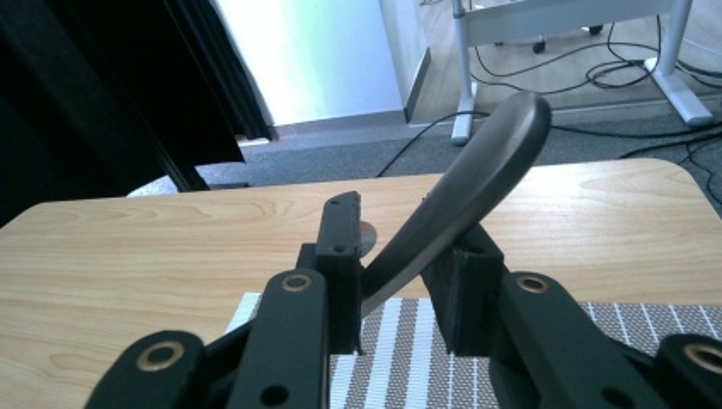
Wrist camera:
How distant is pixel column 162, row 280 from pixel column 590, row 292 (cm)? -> Estimated: 33.9 cm.
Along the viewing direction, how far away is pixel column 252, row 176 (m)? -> It's 1.781 m away.
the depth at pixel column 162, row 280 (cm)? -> Around 33.7 cm.
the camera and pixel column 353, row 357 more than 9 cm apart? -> Yes.
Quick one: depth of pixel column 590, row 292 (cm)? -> Its depth is about 21.7 cm.
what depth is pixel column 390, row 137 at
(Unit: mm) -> 1685 mm, roughly.
